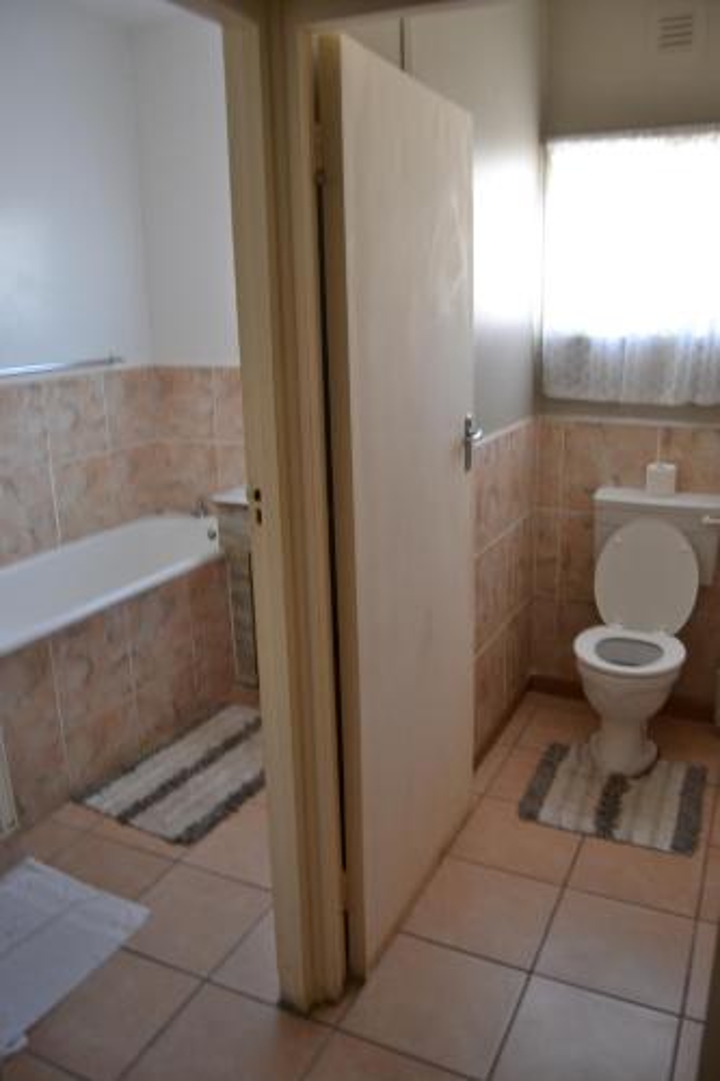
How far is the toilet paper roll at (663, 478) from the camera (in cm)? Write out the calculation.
Opposite edges: (660, 461), (660, 495)
Actual size ≈ 11.9 cm
Apparent size = 495 - 461 = 34 px
Focal length ≈ 890 px
Depth = focal length · actual size / apparent size = 890 · 11.9 / 34 = 311.5 cm
